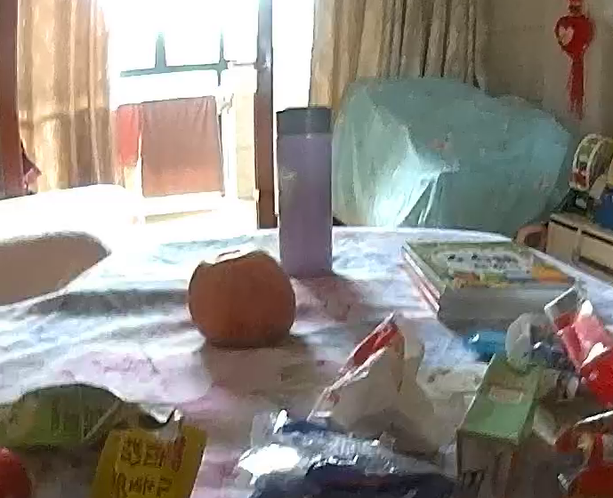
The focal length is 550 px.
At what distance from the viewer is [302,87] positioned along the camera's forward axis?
2760 millimetres

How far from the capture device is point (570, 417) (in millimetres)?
334

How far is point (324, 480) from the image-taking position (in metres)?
0.24

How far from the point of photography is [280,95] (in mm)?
2814

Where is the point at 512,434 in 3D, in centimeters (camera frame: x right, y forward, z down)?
(10.5, 25.7, 9.3)

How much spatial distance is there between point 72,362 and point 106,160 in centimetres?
360.3

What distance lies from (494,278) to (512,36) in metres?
2.60

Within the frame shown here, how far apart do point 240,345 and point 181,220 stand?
3.07 m

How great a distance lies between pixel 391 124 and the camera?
230.2 cm

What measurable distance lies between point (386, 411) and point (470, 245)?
16.78 inches

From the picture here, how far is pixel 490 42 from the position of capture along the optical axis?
2861 millimetres

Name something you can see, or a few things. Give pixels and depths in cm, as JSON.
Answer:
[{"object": "yellow packet", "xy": [150, 476], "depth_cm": 26.5}, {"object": "green carton", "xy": [502, 436], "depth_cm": 25.7}, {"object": "purple flask", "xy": [303, 191], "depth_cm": 63.4}, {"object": "orange fruit", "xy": [241, 311], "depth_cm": 47.3}]

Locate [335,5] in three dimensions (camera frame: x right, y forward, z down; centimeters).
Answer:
(11.8, 259.9, -123.8)

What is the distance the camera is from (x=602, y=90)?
6.552 feet

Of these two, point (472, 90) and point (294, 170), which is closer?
point (294, 170)

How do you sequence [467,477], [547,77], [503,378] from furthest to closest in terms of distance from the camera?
[547,77], [503,378], [467,477]

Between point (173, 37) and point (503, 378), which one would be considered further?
point (173, 37)

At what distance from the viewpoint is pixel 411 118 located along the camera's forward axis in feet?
7.50
